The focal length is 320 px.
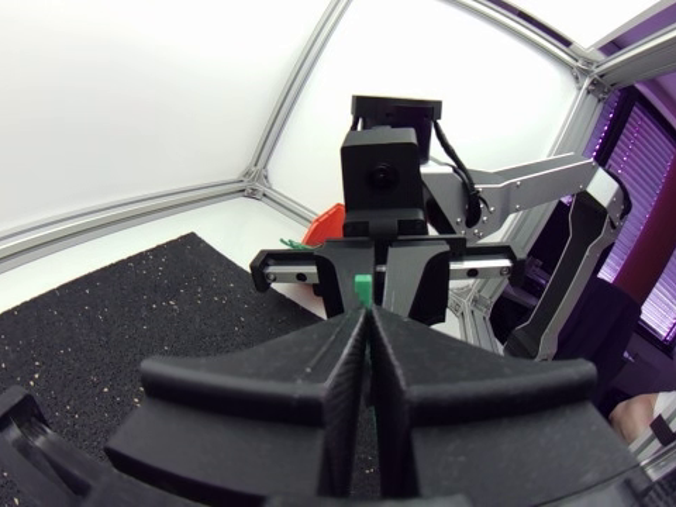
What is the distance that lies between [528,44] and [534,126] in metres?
0.23

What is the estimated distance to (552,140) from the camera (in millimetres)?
662

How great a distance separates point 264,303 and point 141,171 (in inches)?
13.42

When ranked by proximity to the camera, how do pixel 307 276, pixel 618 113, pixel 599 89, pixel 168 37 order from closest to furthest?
pixel 307 276 < pixel 168 37 < pixel 599 89 < pixel 618 113

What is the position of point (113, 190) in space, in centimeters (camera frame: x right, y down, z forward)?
(-40.4, -10.1, 46.0)

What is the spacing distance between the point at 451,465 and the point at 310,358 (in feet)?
0.11

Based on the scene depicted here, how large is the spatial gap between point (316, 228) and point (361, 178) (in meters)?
0.43

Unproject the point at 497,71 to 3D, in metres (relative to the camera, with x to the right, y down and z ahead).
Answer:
(0.406, -0.468, 0.650)

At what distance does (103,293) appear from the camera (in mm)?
333

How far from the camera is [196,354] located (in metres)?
0.34

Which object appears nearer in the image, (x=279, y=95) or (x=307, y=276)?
(x=307, y=276)

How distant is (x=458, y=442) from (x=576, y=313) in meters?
1.16

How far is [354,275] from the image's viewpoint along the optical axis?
0.497 feet

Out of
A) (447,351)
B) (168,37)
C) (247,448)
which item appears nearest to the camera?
(247,448)

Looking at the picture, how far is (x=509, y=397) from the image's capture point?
0.117 ft

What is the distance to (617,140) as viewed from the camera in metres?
1.71

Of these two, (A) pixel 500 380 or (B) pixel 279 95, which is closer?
(A) pixel 500 380

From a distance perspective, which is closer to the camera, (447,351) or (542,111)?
(447,351)

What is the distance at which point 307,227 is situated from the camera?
87.3cm

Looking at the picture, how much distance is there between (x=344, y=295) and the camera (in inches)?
5.62

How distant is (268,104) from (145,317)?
0.65m

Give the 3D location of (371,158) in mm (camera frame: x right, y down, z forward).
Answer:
(18, -52, 168)

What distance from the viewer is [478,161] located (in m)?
0.74
